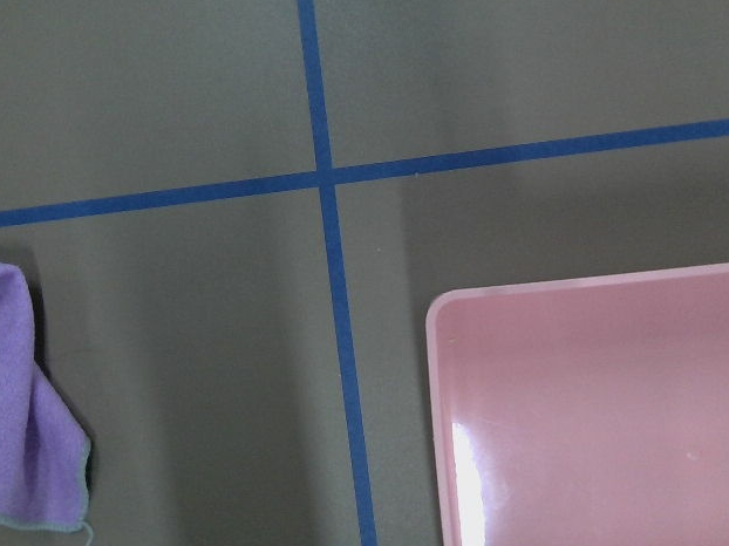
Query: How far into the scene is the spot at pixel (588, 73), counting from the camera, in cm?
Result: 33.3 cm.
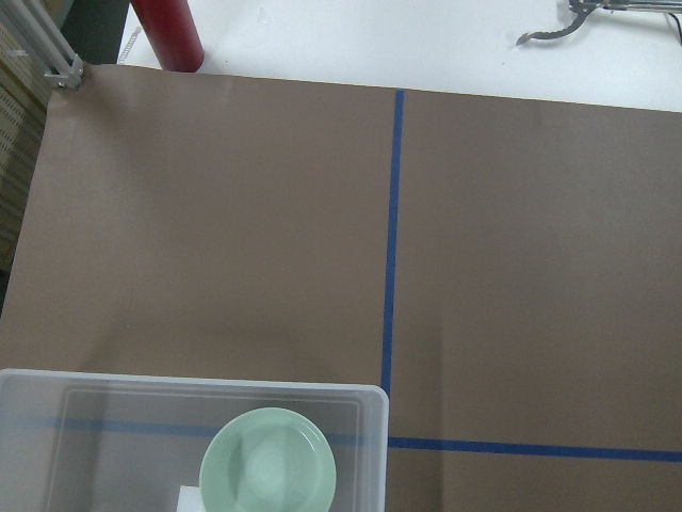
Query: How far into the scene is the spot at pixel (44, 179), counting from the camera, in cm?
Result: 53.5 cm.
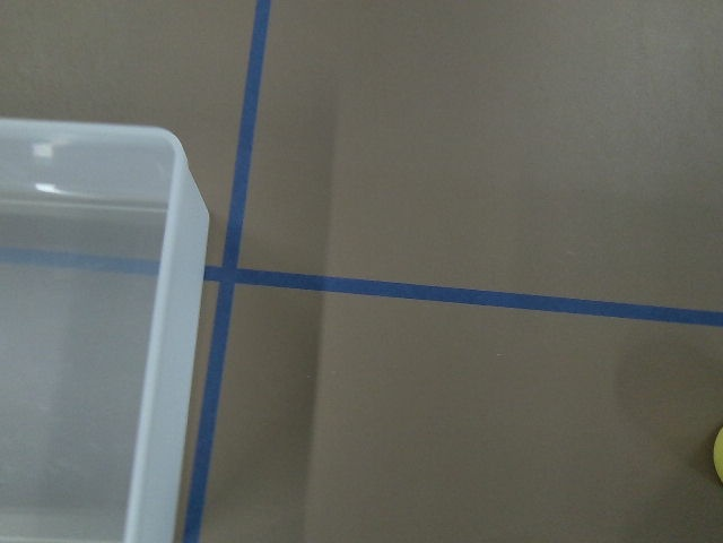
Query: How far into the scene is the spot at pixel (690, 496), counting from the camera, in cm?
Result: 34.2 cm.
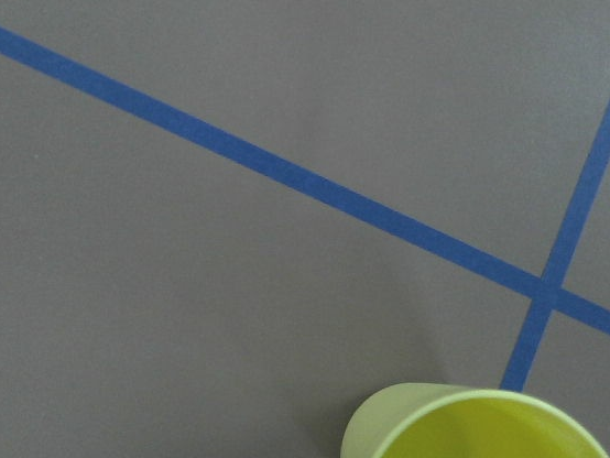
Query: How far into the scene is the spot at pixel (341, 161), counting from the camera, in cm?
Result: 21.6 cm.
